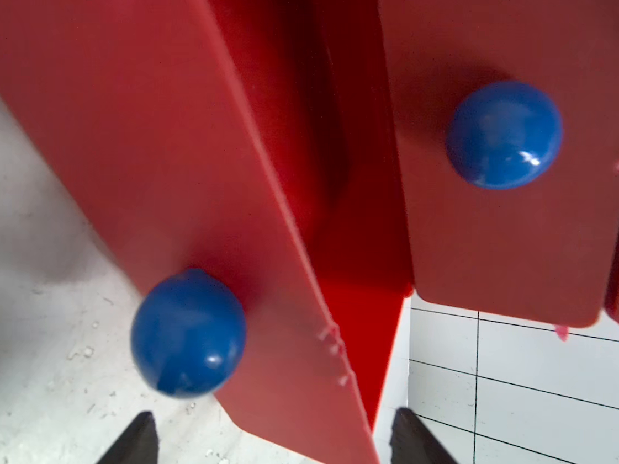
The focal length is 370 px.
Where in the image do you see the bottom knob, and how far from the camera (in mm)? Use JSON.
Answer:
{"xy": [189, 334], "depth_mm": 88}

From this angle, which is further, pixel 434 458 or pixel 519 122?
pixel 519 122

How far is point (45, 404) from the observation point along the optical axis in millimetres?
102

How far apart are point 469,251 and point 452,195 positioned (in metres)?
0.028

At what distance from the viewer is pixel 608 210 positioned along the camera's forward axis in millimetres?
140

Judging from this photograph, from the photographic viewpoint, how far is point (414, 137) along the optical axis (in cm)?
14.6

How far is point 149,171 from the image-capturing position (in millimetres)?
80

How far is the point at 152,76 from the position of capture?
6.4cm

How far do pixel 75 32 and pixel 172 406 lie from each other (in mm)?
138

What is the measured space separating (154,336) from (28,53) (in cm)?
6.5

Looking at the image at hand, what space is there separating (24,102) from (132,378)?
0.095 m

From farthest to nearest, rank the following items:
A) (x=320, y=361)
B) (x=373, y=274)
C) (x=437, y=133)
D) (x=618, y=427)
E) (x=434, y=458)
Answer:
(x=618, y=427)
(x=373, y=274)
(x=437, y=133)
(x=320, y=361)
(x=434, y=458)

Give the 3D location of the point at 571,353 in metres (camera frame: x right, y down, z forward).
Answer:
(0.339, 0.149, 0.553)

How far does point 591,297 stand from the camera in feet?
0.534

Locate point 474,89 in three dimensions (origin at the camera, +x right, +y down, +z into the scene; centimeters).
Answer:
(5.3, -4.4, 12.9)

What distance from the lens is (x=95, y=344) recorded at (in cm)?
11.6

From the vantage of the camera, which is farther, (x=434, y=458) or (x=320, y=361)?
(x=320, y=361)

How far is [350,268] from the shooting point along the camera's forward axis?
23.0 cm
